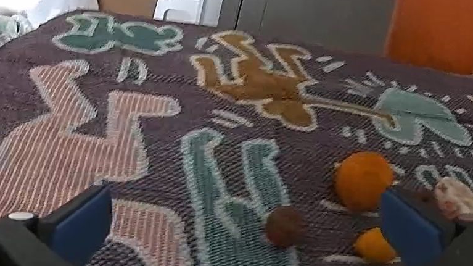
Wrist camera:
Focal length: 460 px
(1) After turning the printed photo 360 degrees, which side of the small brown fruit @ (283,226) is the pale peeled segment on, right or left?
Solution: right
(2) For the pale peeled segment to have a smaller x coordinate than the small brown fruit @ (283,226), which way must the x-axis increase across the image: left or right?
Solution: left
